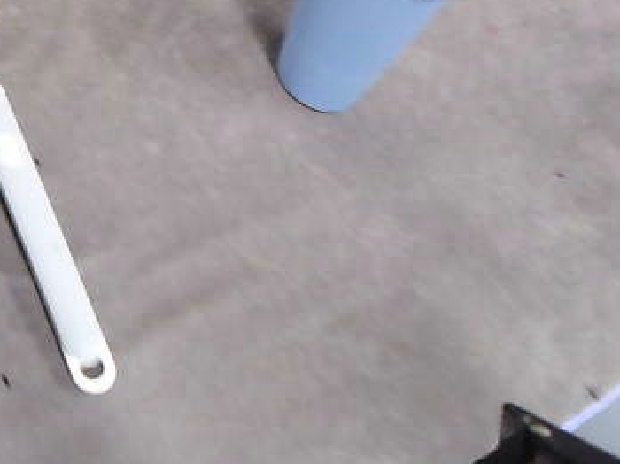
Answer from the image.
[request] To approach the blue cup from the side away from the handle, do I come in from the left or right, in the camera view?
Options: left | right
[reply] right
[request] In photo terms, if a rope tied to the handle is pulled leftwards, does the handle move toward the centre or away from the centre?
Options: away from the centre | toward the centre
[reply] away from the centre
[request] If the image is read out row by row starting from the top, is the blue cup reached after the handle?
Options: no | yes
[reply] no
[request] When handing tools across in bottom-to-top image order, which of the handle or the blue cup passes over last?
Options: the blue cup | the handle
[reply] the blue cup
